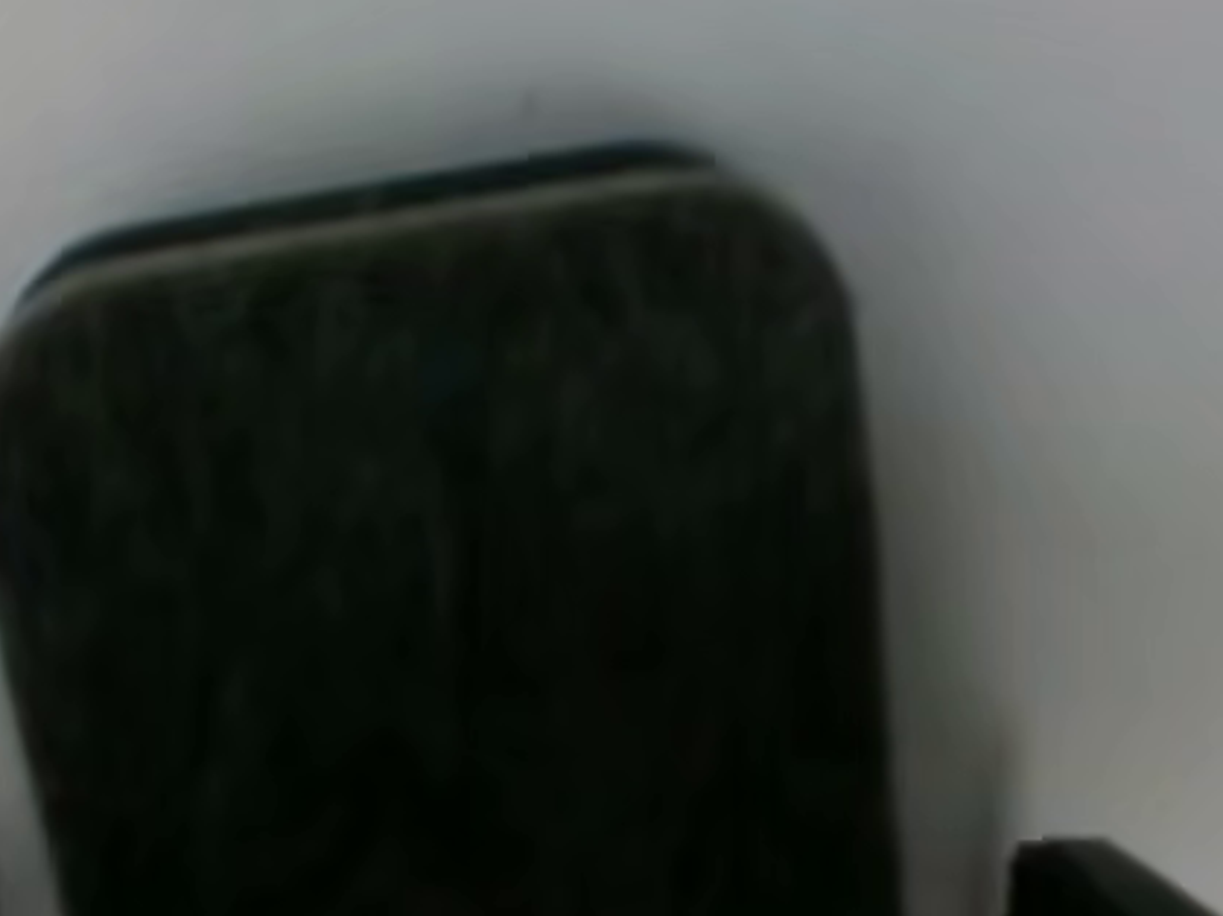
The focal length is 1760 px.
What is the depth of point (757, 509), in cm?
10.4
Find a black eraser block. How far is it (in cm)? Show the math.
Location: (436, 701)
Edges: (16, 710), (884, 649)
Span in pixels = sqrt((884 - 16)^2 + (710 - 649)^2) = 870 px
Physical span: about 5.3 cm
Distance from the camera = focal length * physical span / span in pixels = 1760 * 5.3 / 870 = 10.7 cm
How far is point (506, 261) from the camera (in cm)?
10.0
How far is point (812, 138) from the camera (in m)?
0.113
